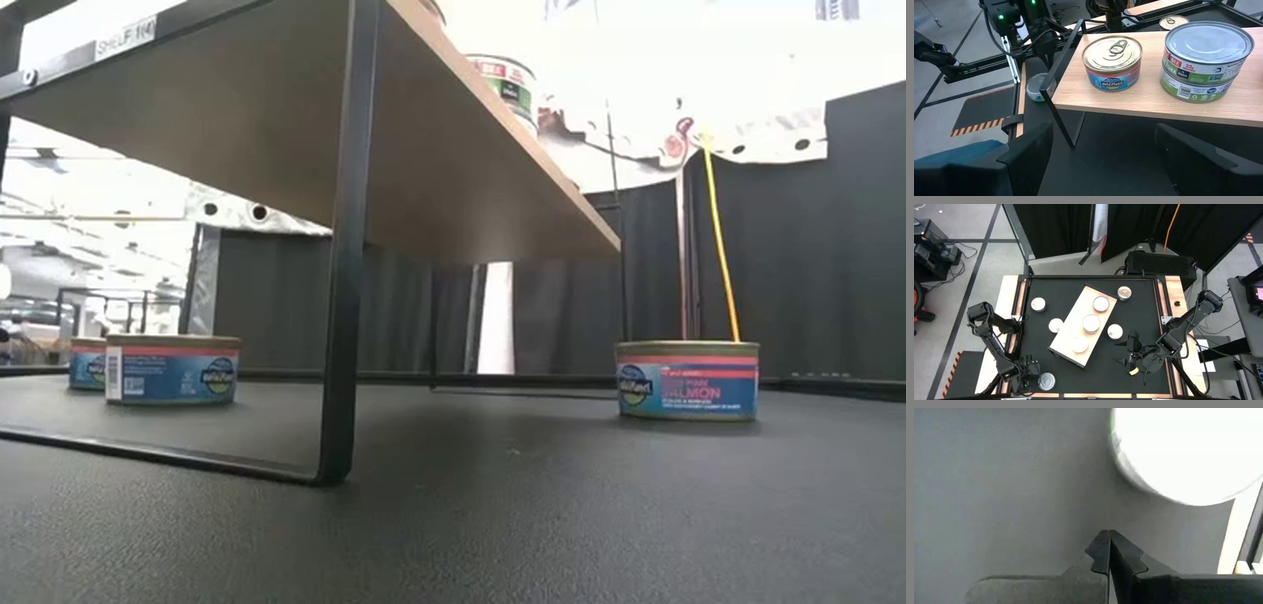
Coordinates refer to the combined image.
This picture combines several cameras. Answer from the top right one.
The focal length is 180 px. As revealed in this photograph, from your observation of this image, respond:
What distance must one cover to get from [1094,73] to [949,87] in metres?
2.66

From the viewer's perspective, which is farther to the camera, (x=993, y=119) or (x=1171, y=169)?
(x=993, y=119)

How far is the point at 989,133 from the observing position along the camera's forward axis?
1550 mm

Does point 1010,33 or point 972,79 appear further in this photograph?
point 972,79

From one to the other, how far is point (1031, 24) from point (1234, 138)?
50.6 cm

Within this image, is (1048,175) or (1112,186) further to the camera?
(1048,175)

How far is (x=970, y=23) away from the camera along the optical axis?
137.18 inches

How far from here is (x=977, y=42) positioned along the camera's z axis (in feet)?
9.54

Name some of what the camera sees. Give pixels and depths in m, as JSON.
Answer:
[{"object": "single tin", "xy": [1111, 62], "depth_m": 0.239}]

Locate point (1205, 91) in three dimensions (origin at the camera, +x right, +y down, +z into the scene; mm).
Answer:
(134, -8, 201)

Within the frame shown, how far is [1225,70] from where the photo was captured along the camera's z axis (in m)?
0.18

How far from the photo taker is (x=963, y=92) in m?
2.07

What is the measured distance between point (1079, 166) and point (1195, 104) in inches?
9.25

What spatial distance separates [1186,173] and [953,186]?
0.08 metres

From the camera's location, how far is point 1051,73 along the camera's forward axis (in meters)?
0.26

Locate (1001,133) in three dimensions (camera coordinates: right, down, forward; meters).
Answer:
(-0.762, 0.299, 1.527)

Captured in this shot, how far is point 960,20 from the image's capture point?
146.19 inches

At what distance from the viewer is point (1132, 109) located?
0.23m
